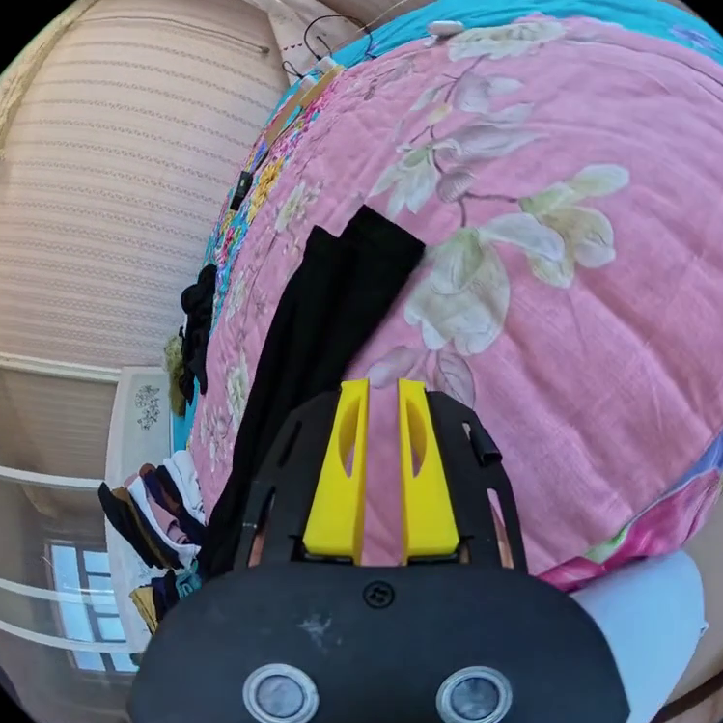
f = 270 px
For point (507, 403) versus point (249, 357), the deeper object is point (249, 357).
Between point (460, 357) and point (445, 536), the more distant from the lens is point (460, 357).
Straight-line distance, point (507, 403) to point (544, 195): 117 millimeters.
